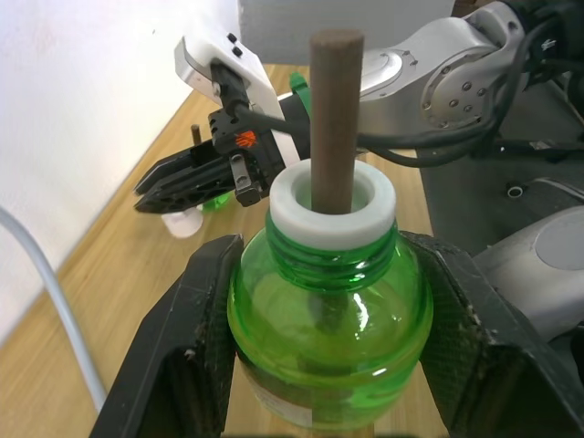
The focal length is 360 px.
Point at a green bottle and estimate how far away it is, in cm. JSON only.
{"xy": [329, 306], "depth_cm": 6.5}
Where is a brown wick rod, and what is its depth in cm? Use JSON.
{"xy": [333, 198], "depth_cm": 6.4}
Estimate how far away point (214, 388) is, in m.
0.06
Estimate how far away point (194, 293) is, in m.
0.07
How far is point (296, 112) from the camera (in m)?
0.22
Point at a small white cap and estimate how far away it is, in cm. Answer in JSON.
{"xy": [183, 224], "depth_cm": 28.2}
